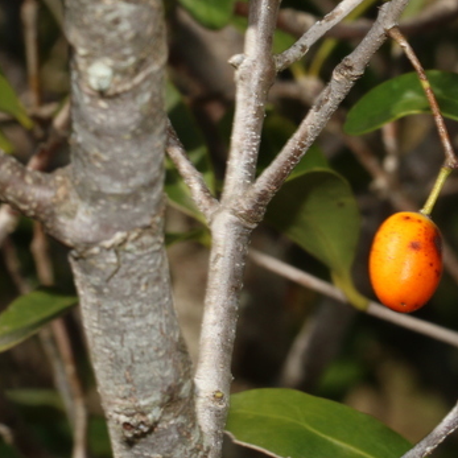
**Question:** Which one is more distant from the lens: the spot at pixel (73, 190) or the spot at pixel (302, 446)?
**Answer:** spot at pixel (302, 446)

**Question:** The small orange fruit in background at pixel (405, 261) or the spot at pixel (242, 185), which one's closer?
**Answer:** spot at pixel (242, 185)

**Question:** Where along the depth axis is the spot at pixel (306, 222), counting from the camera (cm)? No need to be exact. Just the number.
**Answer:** 30

